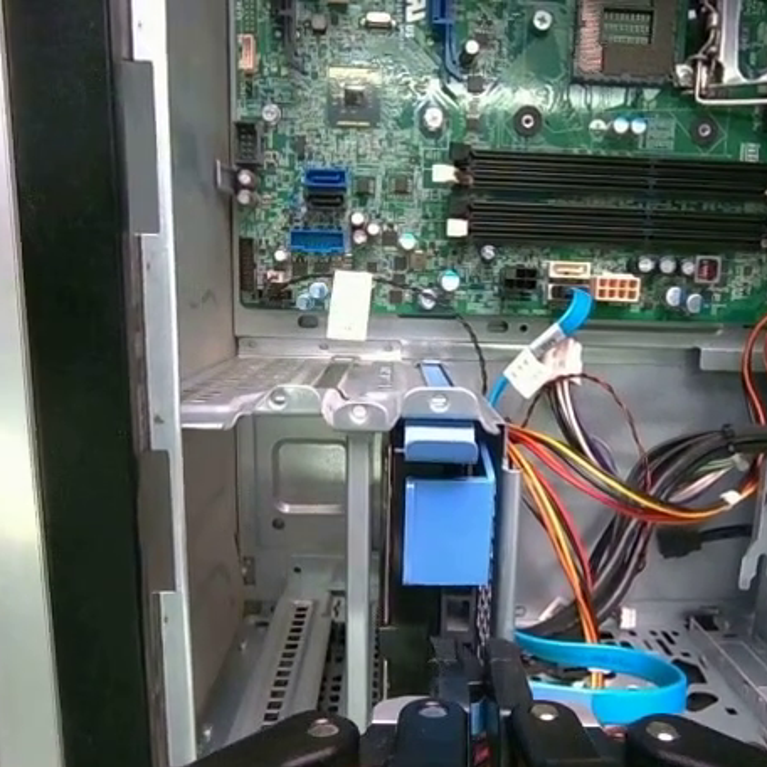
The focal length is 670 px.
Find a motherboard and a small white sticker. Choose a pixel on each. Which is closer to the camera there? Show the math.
Motherboard: at (495, 155), depth ≈ 26.8 cm
Small white sticker: at (352, 286), depth ≈ 22.6 cm
Compare the depths: 22.6 < 26.8
Closer: small white sticker
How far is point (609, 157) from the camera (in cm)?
27.2
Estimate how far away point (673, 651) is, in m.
0.307
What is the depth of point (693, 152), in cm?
27.6
